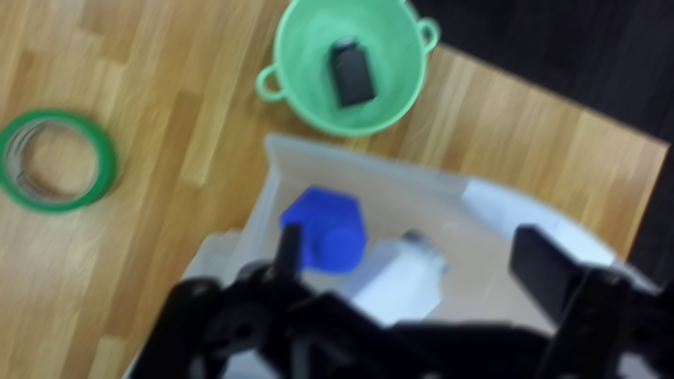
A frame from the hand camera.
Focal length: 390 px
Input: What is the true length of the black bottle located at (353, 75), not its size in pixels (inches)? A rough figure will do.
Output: 3 inches
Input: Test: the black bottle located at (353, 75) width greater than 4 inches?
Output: No
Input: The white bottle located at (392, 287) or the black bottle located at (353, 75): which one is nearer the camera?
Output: The white bottle
